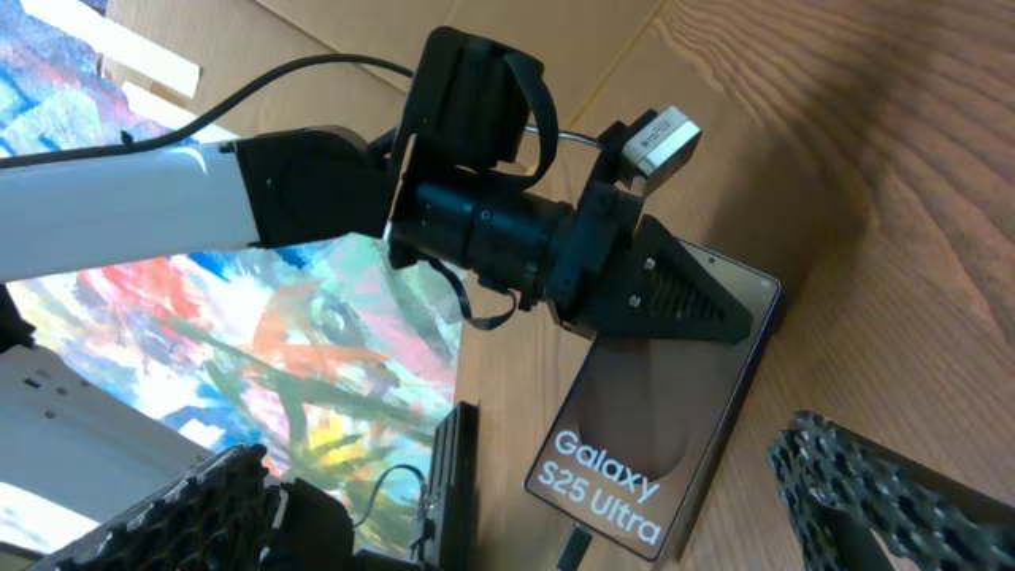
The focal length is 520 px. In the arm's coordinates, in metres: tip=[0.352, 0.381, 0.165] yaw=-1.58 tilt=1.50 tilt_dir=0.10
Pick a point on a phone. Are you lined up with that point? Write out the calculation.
Phone: pixel (622, 473)
Where the gripper would land if lowered straight down: below the picture
Gap right in the picture ~ -0.081 m
Gap up in the picture ~ 0.110 m
Picture right, in the arm's axes = (cos(yaw), sin(yaw)) = (cos(-1.58), sin(-1.58)) = (-0.009, -1.000)
Picture up, in the arm's axes = (-sin(yaw), cos(yaw)) = (1.000, -0.009)
Move = gap right * picture right + gap up * picture up = -0.081 * (-0.009, -1.000) + 0.110 * (1.000, -0.009) = (0.111, 0.080) m
Goal = tip + move = (0.352, 0.381) + (0.111, 0.080) = (0.463, 0.461) m
Length of the move = sqrt(0.111**2 + 0.080**2) = 0.137 m
Lined up (within 0.02 m)? 0.137 >= 0.02, so no
